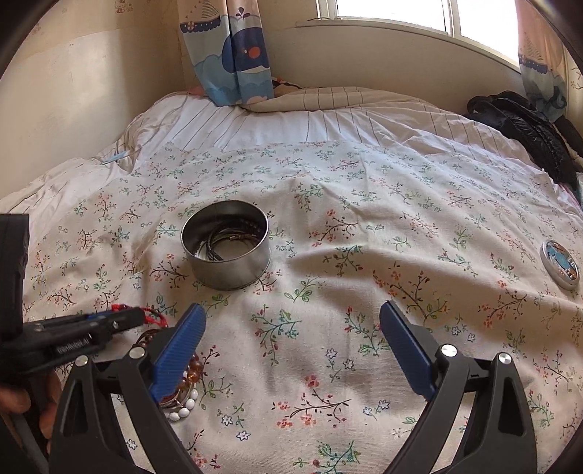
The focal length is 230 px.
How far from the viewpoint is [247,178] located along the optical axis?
0.383 meters

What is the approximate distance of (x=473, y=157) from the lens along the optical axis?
409 millimetres

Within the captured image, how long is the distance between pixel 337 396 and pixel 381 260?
0.130 m

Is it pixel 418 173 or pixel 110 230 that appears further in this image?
pixel 418 173

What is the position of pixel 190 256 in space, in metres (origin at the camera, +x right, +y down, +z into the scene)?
(-0.100, 0.019, 0.209)

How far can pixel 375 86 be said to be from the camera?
0.793 m

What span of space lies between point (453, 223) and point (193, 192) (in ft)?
1.371

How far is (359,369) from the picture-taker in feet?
0.499

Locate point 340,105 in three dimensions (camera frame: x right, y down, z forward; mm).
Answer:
(176, -483, 714)

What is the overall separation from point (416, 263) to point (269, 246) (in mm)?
158

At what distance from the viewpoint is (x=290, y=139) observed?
1.858ft

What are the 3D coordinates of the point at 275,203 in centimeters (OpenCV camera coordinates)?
(-2.3, -4.8, 32.3)

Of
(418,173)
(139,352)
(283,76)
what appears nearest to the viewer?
(139,352)

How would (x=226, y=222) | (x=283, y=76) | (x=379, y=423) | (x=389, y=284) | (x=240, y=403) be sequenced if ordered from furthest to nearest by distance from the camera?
1. (x=283, y=76)
2. (x=226, y=222)
3. (x=389, y=284)
4. (x=240, y=403)
5. (x=379, y=423)

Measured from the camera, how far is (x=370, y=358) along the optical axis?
0.509 ft

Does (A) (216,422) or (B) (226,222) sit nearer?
(A) (216,422)

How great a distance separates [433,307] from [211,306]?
22.1 centimetres

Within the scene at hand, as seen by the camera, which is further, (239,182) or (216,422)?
(239,182)

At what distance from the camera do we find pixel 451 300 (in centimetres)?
16.9

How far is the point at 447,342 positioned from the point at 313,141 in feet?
1.712

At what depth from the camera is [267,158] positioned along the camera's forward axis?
1.542 ft

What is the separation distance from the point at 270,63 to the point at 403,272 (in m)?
1.096

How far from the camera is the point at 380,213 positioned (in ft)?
0.848
